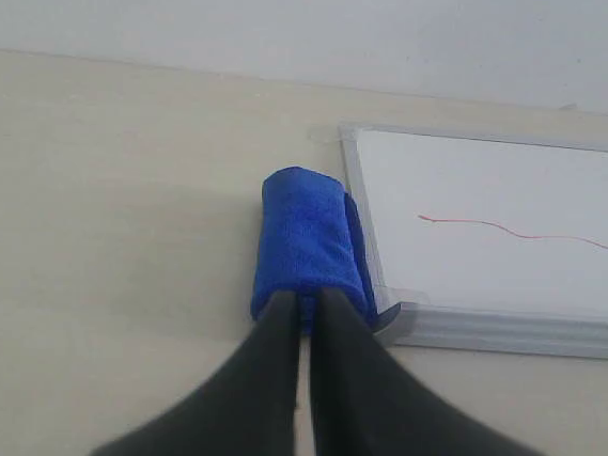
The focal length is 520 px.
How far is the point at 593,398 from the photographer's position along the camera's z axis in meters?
0.324

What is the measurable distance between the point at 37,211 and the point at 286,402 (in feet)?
1.301

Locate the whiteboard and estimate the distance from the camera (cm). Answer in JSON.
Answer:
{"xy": [525, 269], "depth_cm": 41.6}

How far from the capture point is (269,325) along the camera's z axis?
9.6cm

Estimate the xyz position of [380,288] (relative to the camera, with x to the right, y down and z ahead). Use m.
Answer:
(0.055, 0.043, 0.374)

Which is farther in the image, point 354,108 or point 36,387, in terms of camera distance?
point 354,108

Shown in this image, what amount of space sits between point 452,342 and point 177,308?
18.0 centimetres

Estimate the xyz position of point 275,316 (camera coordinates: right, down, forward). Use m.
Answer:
(-0.005, 0.017, 0.100)

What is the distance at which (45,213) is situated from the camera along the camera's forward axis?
41.1 cm

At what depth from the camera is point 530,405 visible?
0.316 metres

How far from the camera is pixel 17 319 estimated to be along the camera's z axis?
12.89 inches

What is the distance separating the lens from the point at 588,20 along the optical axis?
2.036ft

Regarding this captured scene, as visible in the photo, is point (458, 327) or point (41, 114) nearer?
point (458, 327)

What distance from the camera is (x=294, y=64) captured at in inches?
25.83

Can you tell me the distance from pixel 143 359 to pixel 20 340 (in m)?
0.073

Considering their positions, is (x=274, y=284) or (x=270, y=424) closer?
(x=270, y=424)

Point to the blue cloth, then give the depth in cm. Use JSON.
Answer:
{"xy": [306, 241], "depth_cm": 36.0}

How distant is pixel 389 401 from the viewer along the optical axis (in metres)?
0.072

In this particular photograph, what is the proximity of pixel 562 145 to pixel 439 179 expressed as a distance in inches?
7.55
